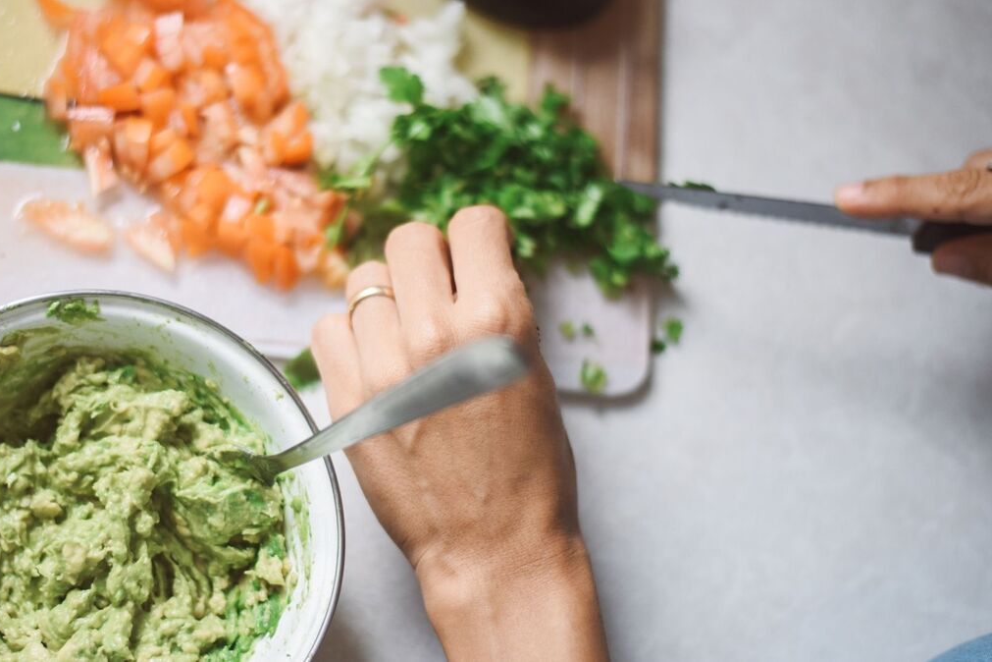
The camera is separated from pixel (284, 24) by 57.2 cm.
The photo places the spoon at pixel (397, 405) at a depth of 39.9 cm.
From where the picture was taken, the diced tomato piece at pixel (69, 225) is about 54.5 cm away.
